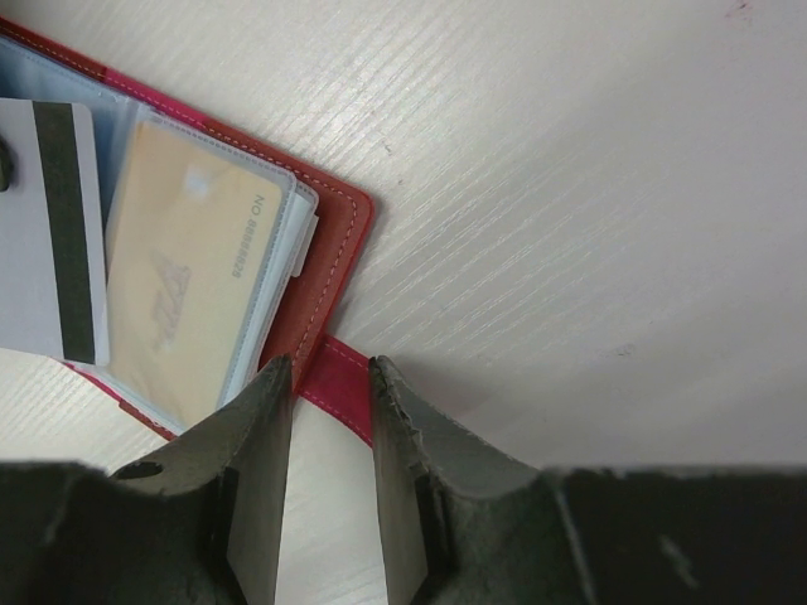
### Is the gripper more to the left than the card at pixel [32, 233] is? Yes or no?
No

